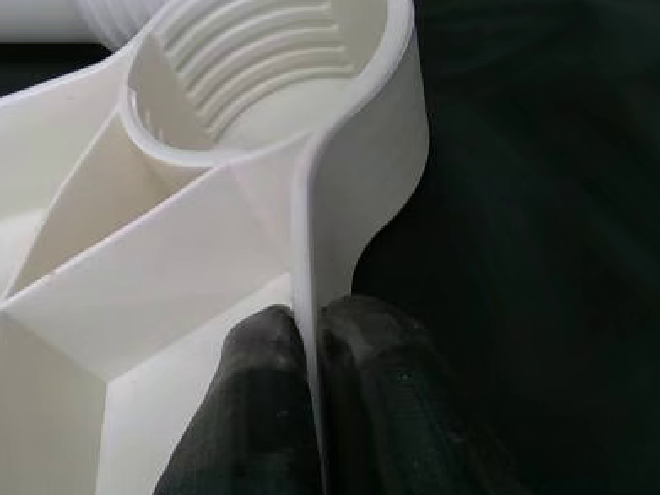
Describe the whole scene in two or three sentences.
Two dark gripper fingers are pinching the thin wall of a white plastic part that has ribs and a round socket with ridges inside. Part of another white piece with a ridged end shows at the top left. The background is a dark, greenish-black surface.
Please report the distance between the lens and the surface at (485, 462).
roughly 6 cm
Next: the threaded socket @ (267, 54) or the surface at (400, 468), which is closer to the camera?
the surface at (400, 468)
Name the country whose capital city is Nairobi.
Nairobi is the capital of Kenya.
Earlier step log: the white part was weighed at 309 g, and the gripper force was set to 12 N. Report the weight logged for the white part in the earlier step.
The logged weight of the white part was 309 g.
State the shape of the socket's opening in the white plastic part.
Round, like a ring
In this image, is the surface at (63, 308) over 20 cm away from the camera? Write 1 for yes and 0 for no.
0
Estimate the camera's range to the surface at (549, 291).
roughly 13 cm
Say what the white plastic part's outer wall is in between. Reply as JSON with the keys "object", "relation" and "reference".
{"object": "white plastic part's outer wall", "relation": "between", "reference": "two dark gripper fingers"}
